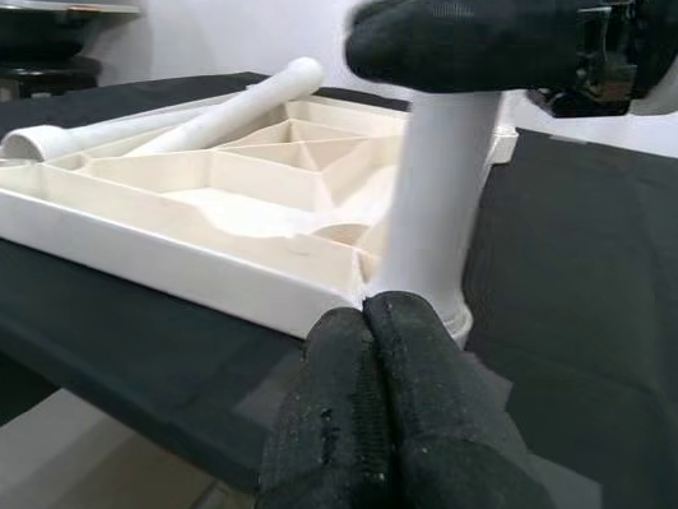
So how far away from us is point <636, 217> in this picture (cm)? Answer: Point <636, 217> sits about 48.5 cm away.
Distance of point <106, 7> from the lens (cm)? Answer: It's 92.3 cm away.
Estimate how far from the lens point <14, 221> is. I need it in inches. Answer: It's about 11.1 in away.
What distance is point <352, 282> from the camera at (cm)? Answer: 23.9 cm or so.
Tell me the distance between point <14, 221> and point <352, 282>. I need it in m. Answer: It comes to 0.194 m.
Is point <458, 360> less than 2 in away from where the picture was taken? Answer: No
